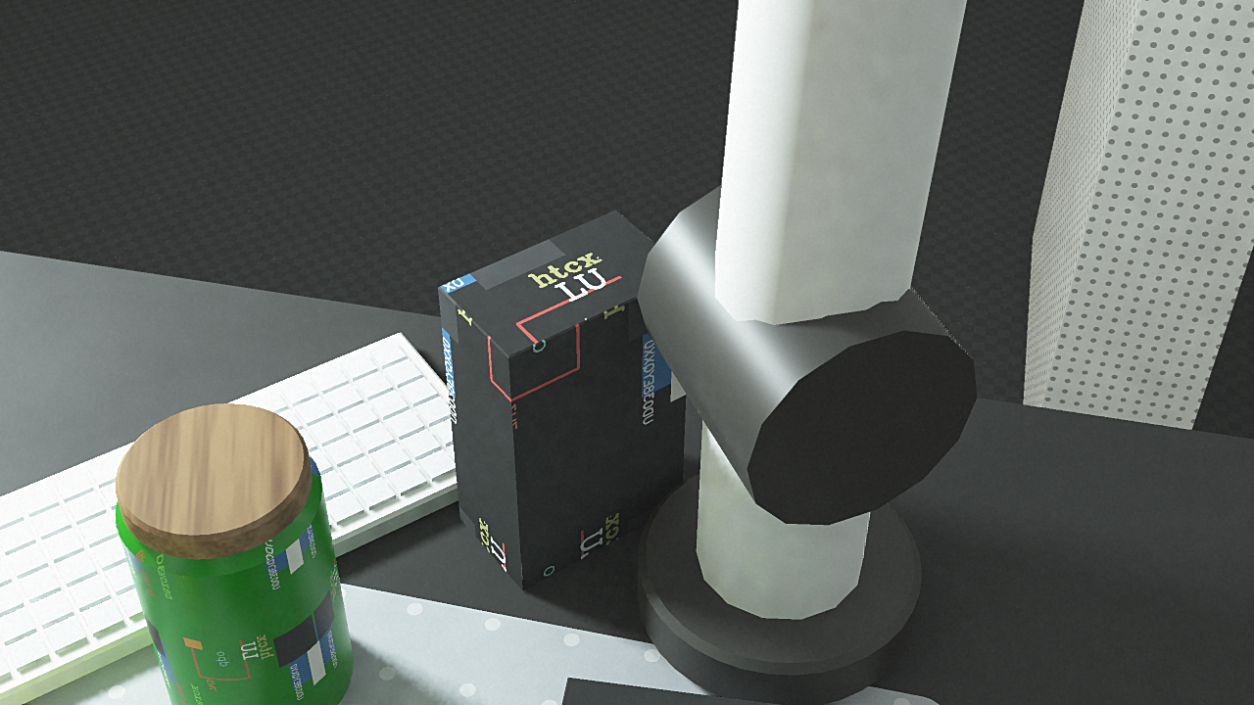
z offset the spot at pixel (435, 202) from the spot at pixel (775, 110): 199.8cm
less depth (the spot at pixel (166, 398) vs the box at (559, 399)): the box at (559, 399)
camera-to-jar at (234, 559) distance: 68.2cm
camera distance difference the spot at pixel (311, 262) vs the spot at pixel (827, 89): 189.9cm
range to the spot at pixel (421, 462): 88.8cm
